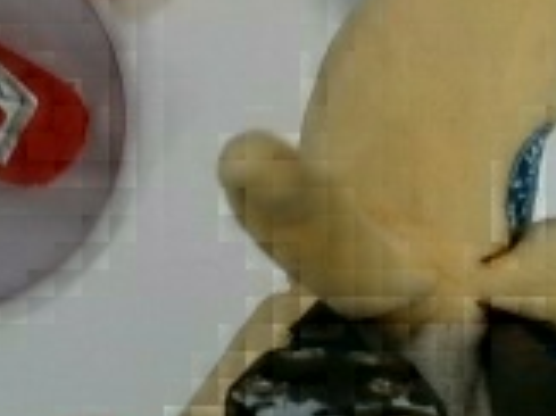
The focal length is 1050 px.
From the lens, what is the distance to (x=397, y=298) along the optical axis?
155mm

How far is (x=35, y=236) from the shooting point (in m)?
0.62

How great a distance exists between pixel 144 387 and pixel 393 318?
1.645 feet

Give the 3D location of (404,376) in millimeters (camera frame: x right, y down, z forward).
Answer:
(16, 21, 135)

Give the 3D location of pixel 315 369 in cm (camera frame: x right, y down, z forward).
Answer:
(0.5, 2.0, 13.5)

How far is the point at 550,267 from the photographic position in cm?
16.0

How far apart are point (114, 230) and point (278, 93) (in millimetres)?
128

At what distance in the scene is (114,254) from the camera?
2.076 ft

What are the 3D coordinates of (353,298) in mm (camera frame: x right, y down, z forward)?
(11, 13, 157)

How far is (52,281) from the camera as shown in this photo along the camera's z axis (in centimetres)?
63.1

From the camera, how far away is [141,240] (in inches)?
24.91

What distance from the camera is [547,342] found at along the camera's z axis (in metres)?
0.16

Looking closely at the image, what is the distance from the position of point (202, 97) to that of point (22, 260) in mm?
145

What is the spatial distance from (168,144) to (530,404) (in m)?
0.50

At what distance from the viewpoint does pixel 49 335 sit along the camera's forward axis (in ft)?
2.08

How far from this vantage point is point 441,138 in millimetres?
163

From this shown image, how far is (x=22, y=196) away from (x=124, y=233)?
0.07 meters
